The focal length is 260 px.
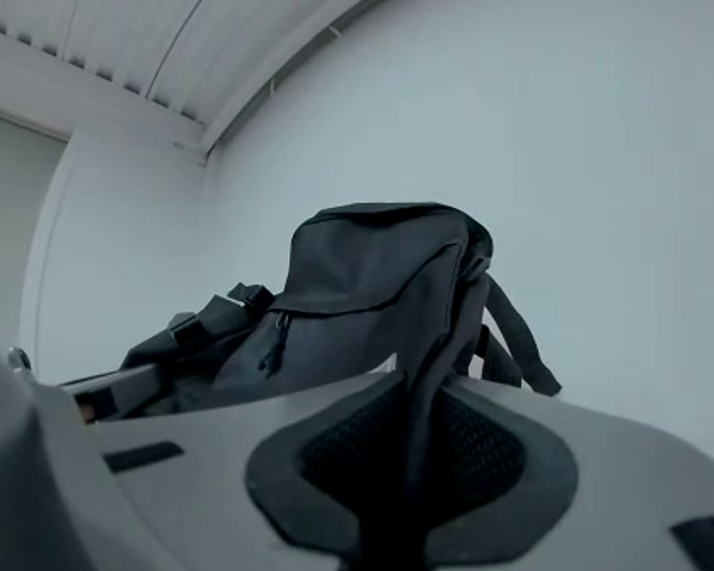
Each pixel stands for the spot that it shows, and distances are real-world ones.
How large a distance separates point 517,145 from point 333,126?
739 millimetres

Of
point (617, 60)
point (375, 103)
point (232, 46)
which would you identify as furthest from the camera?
point (232, 46)

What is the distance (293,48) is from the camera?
1.084 meters

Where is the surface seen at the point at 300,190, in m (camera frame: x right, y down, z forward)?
(-0.240, -0.382, 1.023)

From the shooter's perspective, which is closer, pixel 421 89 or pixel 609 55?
pixel 609 55

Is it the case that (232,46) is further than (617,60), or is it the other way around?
(232,46)

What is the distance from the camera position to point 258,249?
1.177m

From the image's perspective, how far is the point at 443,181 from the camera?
62.6 centimetres

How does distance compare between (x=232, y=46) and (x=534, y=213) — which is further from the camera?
(x=232, y=46)

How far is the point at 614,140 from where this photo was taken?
1.101 ft

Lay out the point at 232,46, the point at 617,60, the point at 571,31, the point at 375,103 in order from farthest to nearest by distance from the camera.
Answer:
the point at 232,46
the point at 375,103
the point at 571,31
the point at 617,60

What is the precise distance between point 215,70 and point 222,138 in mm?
520

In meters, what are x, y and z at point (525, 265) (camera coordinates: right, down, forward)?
(0.367, -0.038, 0.483)

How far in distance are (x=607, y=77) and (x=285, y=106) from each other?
57.15 inches

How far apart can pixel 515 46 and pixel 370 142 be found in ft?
1.893

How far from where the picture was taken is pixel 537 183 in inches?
18.26

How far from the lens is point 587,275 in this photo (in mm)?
394

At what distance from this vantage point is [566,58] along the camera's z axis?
1.260ft

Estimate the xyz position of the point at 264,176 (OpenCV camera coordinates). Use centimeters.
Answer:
(-47.9, -52.9, 123.2)

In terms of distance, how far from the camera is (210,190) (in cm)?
168.1

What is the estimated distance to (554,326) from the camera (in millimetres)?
437

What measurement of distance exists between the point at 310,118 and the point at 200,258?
3.761 feet

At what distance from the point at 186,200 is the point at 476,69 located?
1.875 m
